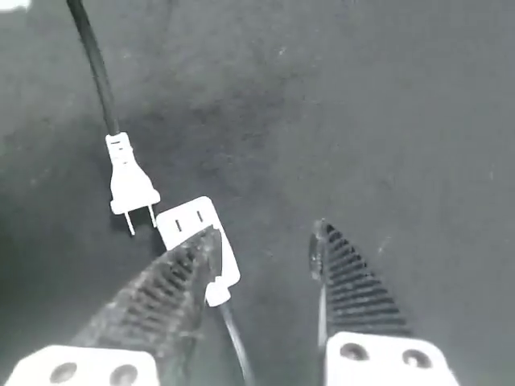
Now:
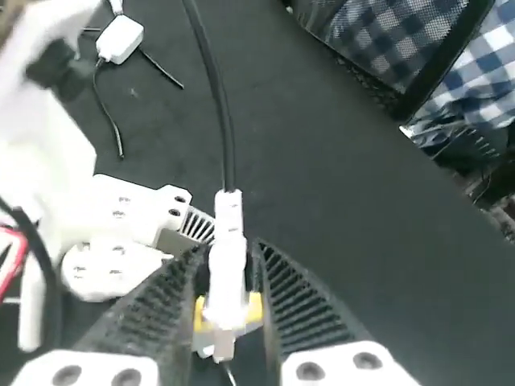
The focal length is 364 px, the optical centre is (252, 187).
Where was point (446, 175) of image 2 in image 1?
out of view
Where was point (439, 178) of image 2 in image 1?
out of view
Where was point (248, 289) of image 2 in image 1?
moved
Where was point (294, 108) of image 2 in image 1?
out of view
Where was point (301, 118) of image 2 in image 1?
out of view
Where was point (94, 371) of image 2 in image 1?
on the gripper
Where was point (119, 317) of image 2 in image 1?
on the gripper
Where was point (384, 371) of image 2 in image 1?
on the gripper
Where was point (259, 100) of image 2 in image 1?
out of view
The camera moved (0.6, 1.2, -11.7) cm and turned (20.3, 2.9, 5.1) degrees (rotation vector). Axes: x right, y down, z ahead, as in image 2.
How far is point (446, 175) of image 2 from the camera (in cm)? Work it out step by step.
Match in image 1: out of view, so can't triangulate
Depth: about 47.9 cm
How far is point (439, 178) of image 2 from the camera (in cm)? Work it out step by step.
Match in image 1: out of view, so can't triangulate
Depth: about 47.1 cm
